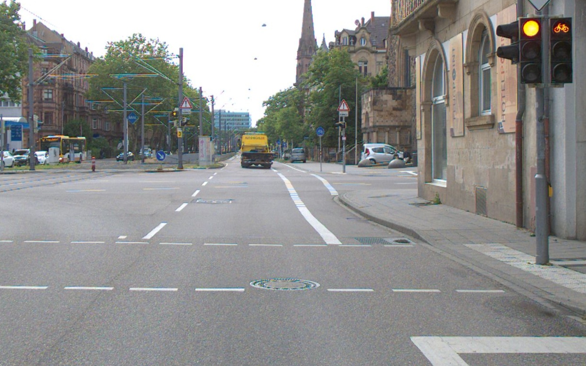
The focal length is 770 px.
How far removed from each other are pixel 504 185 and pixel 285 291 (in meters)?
8.11

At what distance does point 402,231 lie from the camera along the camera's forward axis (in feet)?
48.4

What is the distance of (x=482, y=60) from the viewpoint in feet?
55.0

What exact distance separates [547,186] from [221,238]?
5451 millimetres

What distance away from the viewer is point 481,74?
662 inches

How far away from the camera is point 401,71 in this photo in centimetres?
7876

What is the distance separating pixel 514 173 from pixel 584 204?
81.4 inches

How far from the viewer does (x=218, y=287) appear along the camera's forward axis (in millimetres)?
8299

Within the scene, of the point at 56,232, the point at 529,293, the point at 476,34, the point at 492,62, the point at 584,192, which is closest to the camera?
the point at 529,293

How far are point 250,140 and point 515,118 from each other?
173 ft

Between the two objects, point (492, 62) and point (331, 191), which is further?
point (331, 191)

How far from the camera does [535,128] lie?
43.5ft

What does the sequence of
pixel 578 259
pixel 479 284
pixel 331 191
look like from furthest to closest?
pixel 331 191
pixel 578 259
pixel 479 284

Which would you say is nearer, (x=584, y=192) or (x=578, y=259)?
(x=578, y=259)

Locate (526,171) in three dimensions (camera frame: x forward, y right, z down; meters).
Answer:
(13.67, 4.09, -0.20)

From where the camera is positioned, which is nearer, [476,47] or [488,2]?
[488,2]

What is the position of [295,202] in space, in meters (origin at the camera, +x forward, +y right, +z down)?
(22.58, 0.06, 0.55)

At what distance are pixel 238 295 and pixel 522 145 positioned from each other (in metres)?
7.65

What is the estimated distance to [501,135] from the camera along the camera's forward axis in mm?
15023

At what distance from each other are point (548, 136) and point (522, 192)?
50.2 inches

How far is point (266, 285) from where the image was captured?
8301 mm

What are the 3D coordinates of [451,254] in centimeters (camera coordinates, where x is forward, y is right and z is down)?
(1124, 228, 98)

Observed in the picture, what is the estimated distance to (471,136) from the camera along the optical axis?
1695 cm
